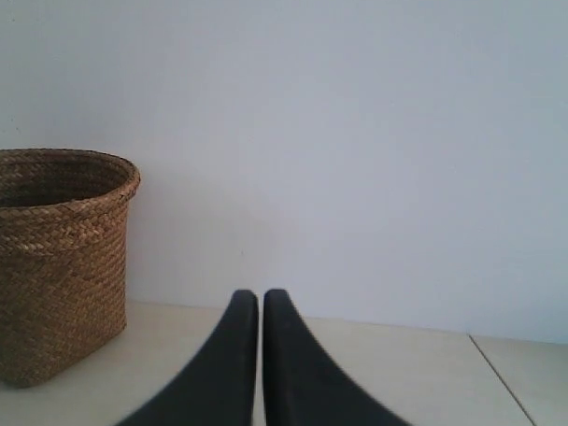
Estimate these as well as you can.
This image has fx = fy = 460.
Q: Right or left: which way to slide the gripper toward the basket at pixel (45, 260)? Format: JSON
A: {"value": "left"}
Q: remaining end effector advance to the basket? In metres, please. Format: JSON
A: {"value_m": 0.34}
